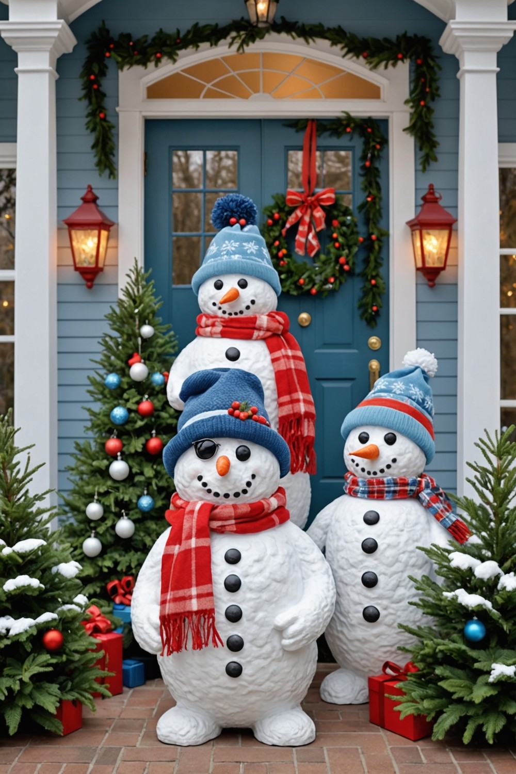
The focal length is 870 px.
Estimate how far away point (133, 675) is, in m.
4.191
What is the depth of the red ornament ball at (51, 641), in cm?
344.1
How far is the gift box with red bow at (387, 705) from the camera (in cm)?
359.8
